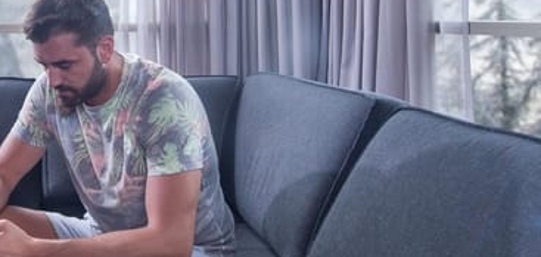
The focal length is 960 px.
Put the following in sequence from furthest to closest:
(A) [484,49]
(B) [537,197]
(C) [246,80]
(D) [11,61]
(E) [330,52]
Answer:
(A) [484,49], (D) [11,61], (E) [330,52], (C) [246,80], (B) [537,197]

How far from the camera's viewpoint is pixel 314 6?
3.81 m

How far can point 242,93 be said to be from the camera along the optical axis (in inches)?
108

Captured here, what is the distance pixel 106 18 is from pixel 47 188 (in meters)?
0.78

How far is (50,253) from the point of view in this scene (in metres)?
1.63

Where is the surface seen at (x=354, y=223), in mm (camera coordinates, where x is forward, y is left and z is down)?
(1640, -141, 161)

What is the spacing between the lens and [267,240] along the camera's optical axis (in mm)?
2193

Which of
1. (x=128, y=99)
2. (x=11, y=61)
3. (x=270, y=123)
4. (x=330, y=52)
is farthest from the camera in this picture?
(x=11, y=61)

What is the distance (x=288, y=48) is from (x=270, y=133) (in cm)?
154

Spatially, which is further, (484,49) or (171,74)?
(484,49)

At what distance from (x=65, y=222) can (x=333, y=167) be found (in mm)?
613

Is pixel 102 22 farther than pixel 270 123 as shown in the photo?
No

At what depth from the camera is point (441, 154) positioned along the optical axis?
1.48m

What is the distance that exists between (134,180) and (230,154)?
78cm

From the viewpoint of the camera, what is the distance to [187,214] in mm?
1725

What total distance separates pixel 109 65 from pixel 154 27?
1.96 metres

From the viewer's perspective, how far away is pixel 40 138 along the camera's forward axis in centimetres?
212

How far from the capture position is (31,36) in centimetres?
186

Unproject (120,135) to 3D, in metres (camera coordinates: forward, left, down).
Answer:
(1.88, 0.30, 0.01)

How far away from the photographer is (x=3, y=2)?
4.37 m

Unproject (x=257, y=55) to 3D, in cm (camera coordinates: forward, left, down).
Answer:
(387, 5, -29)

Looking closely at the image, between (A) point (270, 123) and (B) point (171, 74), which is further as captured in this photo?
(A) point (270, 123)

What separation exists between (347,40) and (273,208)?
1.43 m
